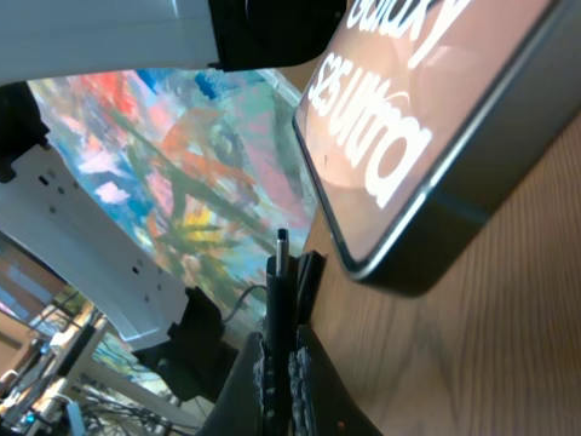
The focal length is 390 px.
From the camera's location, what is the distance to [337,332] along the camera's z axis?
0.448m

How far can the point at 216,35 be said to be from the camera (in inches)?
7.12

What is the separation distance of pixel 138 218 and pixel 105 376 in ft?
1.828

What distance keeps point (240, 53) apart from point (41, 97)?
1135 millimetres

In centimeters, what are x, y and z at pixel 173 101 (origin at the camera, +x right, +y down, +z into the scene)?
(-28.1, -28.1, 92.7)

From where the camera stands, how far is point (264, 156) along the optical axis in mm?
982

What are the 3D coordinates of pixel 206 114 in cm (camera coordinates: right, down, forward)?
(-20.2, -24.8, 93.0)

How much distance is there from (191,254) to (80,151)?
20.29 inches

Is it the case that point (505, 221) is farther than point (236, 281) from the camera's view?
No

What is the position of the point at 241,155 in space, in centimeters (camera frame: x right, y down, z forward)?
(-12.6, -16.0, 100.3)

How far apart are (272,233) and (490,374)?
0.930 metres

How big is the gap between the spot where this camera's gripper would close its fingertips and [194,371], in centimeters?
31.8

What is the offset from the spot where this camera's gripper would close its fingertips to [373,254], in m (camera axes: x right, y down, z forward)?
(0.015, -0.030, -0.050)

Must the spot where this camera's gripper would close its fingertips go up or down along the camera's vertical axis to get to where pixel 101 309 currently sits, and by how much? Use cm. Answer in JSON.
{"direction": "down", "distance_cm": 4.4}

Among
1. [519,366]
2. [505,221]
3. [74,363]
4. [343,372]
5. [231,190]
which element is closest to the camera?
[519,366]

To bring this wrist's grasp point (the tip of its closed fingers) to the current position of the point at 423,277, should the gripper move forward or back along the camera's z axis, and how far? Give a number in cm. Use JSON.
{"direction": "back", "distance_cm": 5.0}

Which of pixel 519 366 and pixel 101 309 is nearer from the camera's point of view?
pixel 519 366

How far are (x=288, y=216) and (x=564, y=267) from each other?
84.2 cm

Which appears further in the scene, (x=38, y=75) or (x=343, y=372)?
(x=343, y=372)

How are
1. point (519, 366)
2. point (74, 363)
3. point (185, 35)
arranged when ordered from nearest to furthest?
1. point (185, 35)
2. point (519, 366)
3. point (74, 363)

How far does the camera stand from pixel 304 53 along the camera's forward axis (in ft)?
0.610

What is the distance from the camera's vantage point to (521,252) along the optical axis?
0.338 meters

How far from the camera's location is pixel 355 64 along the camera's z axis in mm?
77

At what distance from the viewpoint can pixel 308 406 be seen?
0.216ft

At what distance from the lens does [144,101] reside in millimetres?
954

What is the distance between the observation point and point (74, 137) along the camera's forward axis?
1.147 metres

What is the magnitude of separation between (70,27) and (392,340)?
35.2cm
